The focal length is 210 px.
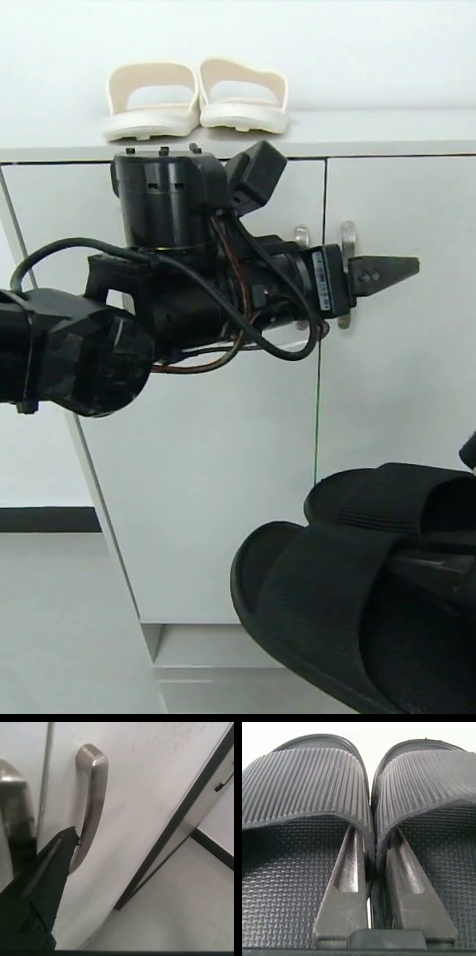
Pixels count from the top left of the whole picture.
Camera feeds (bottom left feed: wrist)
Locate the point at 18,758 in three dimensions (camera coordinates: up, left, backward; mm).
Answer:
(38, 45, -103)

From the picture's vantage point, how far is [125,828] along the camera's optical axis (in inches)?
10.66

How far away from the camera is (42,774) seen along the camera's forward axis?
118mm

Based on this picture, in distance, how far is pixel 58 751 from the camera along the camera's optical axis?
0.390 ft

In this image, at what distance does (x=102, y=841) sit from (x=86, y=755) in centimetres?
12.2

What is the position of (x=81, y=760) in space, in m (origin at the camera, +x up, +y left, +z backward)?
(0.047, 0.021, -0.128)

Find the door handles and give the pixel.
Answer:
(91, 799)

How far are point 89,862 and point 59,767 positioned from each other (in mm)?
132

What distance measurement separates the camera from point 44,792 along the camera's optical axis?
0.126m

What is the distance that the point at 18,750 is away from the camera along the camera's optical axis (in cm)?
10.1

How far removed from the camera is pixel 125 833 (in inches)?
11.01

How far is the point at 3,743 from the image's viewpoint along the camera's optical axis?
9.5 centimetres

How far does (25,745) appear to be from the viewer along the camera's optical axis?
0.102 metres

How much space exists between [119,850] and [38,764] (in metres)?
0.200
